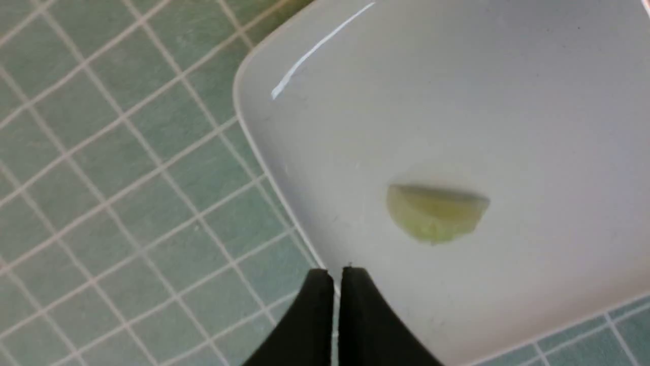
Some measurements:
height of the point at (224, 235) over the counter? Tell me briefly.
Its height is 0.0 inches.
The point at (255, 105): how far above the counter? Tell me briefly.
It's 0.8 inches up.
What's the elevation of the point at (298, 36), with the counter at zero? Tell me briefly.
Its height is 0.7 inches.
